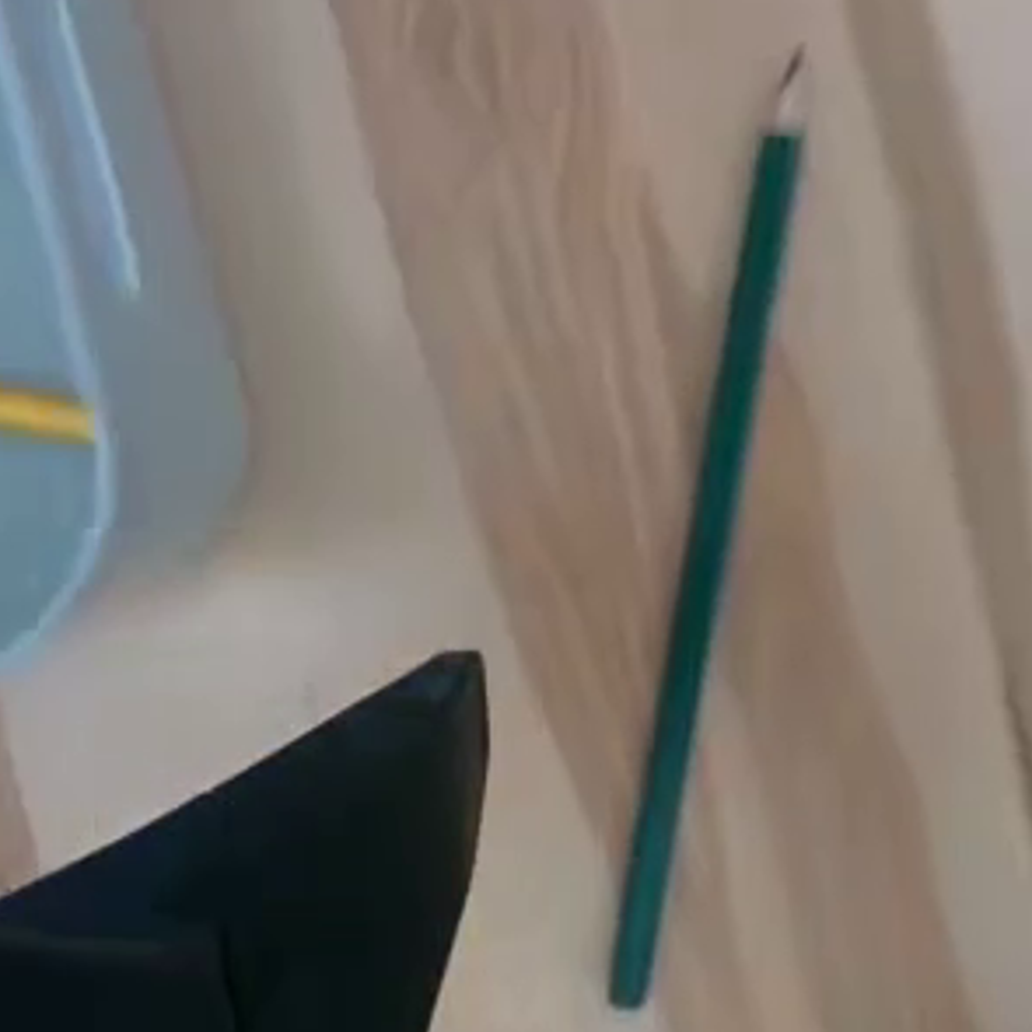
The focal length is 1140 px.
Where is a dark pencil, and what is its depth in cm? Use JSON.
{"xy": [701, 540], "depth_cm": 20.7}
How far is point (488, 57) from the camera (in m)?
0.203
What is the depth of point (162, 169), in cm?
19.3
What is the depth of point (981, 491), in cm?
21.2
